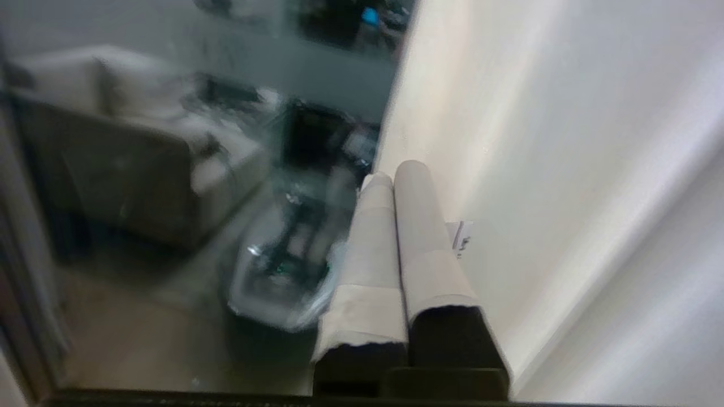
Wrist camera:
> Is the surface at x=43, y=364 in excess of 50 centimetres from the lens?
Yes
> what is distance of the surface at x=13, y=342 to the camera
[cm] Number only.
84.4
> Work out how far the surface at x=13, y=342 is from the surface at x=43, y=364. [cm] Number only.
9.6
